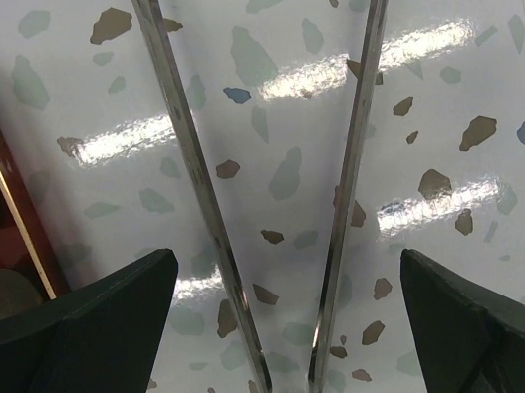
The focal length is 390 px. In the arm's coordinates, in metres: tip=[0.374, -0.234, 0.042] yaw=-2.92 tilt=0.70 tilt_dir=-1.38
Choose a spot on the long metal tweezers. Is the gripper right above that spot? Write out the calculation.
Long metal tweezers: pixel (192, 154)
Where the gripper would land: (287, 239)
Error right in the picture ≈ -0.041 m
Error up in the picture ≈ 0.038 m
Picture right, in the arm's axes = (cos(yaw), sin(yaw)) = (cos(-2.92), sin(-2.92)) = (-0.976, -0.220)
Picture up, in the arm's axes = (-sin(yaw), cos(yaw)) = (0.220, -0.976)
Move = error right × picture right + error up × picture up = -0.041 × (-0.976, -0.220) + 0.038 × (0.220, -0.976) = (0.048, -0.028) m
Target = tip + move = (0.374, -0.234) + (0.048, -0.028) = (0.422, -0.262) m
Length of the move = √(0.048² + (-0.028)²) = 0.056 m
Lined up (within 0.02 m)? 0.056 ≥ 0.02, so no
